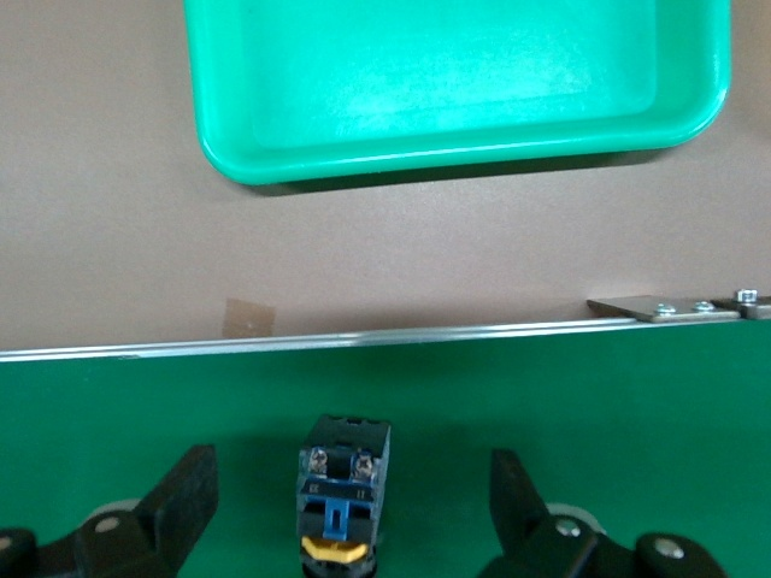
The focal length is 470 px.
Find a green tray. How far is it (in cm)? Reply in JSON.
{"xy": [311, 89], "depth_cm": 24.9}
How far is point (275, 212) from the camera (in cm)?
25.9
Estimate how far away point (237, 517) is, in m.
0.200
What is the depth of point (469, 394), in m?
0.187
